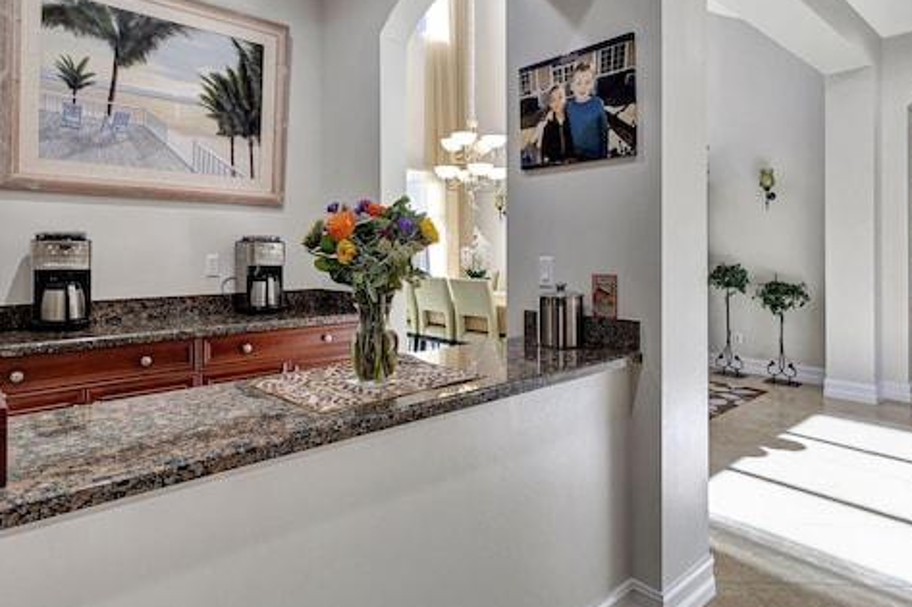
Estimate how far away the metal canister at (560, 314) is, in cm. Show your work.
Edges: (564, 285), (564, 349)
Actual span ~ 22.2 cm
Span in pixels = 349 - 285 = 64 px
Focal length ~ 580 px
Depth = focal length * actual span / span in pixels = 580 * 22.2 / 64 = 201.2 cm
